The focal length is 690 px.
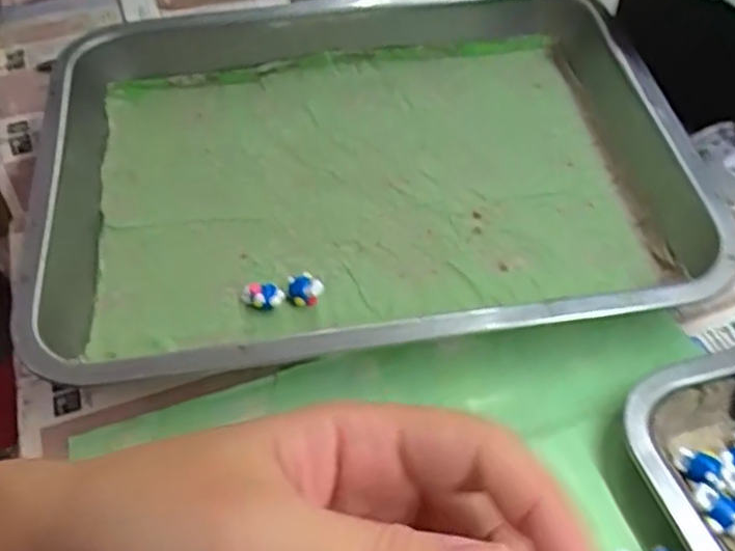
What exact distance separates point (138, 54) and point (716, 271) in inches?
15.71

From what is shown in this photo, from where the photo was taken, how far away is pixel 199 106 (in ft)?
1.627

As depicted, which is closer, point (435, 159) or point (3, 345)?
point (435, 159)

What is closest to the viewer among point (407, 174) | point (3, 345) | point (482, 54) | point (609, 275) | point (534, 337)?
point (534, 337)

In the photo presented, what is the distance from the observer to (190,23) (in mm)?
478

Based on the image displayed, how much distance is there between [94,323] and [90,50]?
0.700 feet

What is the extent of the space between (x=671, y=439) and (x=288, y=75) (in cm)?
32.6

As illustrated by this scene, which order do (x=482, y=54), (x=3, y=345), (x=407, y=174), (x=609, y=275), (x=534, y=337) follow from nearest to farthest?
(x=534, y=337), (x=609, y=275), (x=407, y=174), (x=482, y=54), (x=3, y=345)

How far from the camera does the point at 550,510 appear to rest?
143 mm

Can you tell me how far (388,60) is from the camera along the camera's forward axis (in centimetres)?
47.7

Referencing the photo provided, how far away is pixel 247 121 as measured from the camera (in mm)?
480

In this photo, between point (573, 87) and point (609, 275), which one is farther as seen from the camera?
point (573, 87)

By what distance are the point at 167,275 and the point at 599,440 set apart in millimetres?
251

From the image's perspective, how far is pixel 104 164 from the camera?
447 millimetres

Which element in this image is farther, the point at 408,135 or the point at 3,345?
the point at 3,345

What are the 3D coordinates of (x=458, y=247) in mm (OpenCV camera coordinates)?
(52, -16, 395)

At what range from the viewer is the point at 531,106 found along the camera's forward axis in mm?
457

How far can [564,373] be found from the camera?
0.335 meters

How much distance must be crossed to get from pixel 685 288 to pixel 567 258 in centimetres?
7.8

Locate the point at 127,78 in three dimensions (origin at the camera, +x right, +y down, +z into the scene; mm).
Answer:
(-173, -142, 502)

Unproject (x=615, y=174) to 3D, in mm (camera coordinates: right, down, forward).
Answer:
(147, -60, 415)

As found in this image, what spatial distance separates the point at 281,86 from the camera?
1.545 ft

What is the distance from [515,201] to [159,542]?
0.309 meters
